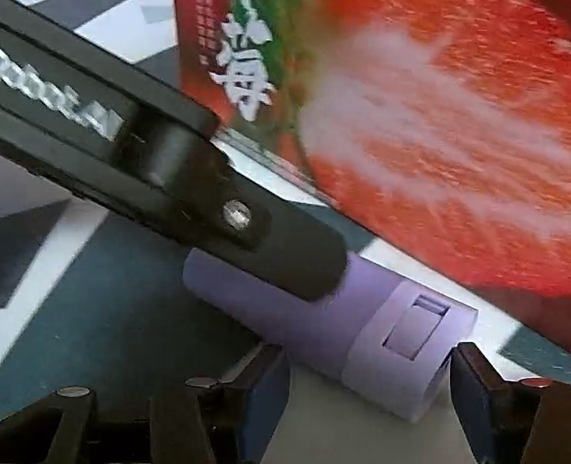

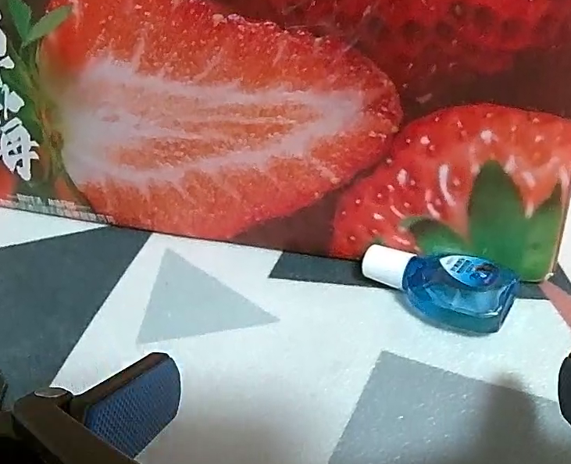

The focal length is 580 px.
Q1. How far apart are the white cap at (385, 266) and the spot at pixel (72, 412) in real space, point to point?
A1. about 137 millimeters

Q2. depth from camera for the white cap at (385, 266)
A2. about 209 millimeters

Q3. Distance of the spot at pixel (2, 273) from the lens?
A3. about 251 millimeters

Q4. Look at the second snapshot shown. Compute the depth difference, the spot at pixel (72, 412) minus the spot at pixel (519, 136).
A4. about -78 millimeters

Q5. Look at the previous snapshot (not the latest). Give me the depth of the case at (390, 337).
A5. about 141 millimeters

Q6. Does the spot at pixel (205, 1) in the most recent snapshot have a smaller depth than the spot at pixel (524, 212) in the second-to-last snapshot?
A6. no

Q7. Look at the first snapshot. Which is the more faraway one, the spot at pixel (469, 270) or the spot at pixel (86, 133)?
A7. the spot at pixel (469, 270)

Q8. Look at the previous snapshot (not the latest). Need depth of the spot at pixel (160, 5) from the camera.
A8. about 418 millimeters

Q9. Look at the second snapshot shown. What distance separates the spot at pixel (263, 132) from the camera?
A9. about 207 millimeters

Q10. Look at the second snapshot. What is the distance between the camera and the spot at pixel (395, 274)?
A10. about 207 millimeters

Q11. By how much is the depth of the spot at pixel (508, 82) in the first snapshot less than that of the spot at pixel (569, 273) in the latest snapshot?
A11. 64 millimeters

